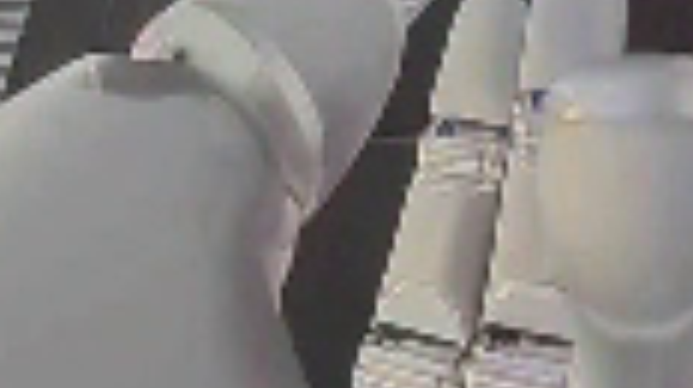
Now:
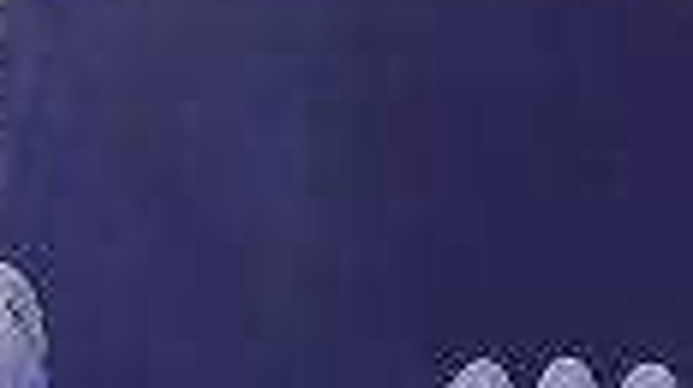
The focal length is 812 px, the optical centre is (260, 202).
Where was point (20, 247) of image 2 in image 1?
out of view
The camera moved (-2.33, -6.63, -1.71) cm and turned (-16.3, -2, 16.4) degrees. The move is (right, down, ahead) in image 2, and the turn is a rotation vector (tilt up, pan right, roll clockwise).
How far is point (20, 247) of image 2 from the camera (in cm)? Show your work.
In image 1: out of view, so can't triangulate
Depth by eye ≈ 105.2 cm
